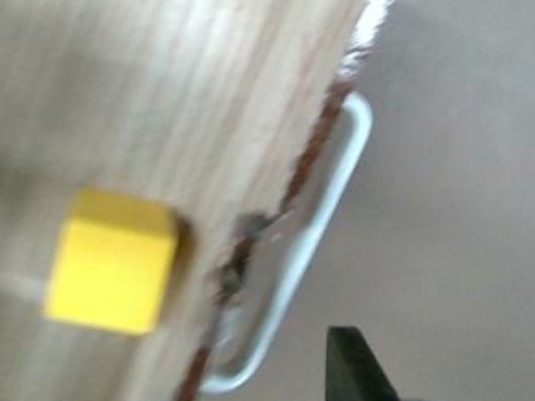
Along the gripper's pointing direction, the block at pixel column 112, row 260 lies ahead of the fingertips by 12.3 centimeters.
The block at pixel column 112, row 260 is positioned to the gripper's left.
